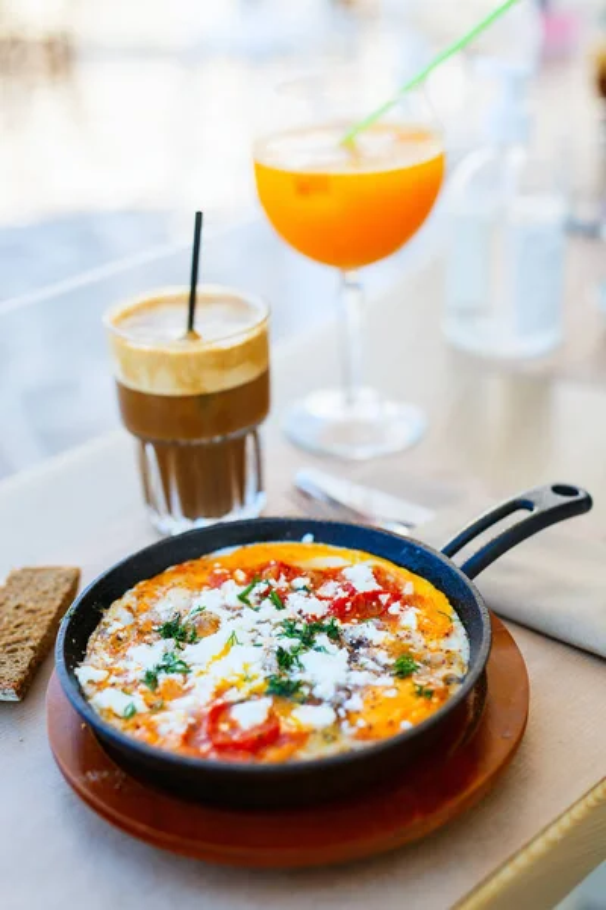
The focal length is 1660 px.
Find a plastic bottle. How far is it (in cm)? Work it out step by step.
Position in the image: (505, 240)
Edges: (502, 355), (508, 67)
Size in the image = √((508 − 502)² + (355 − 67)²) = 288 px
Actual size ≈ 18.5 cm
Distance = focal length × actual size ÷ size in the image = 1660 × 18.5 ÷ 288 = 106.6 cm
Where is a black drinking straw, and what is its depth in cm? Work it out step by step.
Position in the image: (194, 273)
Edges: (188, 334), (199, 213)
Size in the image = √((199 − 188)² + (334 − 213)²) = 121 px
Actual size ≈ 6.0 cm
Distance = focal length × actual size ÷ size in the image = 1660 × 6.0 ÷ 121 = 82.3 cm
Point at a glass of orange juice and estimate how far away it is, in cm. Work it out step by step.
Position in the image: (349, 234)
Edges: (340, 73), (355, 458)
Size in the image = √((355 − 340)² + (458 − 73)²) = 385 px
Actual size ≈ 22.2 cm
Distance = focal length × actual size ÷ size in the image = 1660 × 22.2 ÷ 385 = 95.7 cm
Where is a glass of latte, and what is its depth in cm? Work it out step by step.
Position in the image: (196, 401)
Edges: (184, 288), (205, 522)
Size in the image = √((205 − 184)² + (522 − 288)²) = 235 px
Actual size ≈ 12.3 cm
Distance = focal length × actual size ÷ size in the image = 1660 × 12.3 ÷ 235 = 86.9 cm
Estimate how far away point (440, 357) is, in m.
1.080
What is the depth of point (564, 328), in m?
1.108
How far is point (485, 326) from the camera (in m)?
1.086
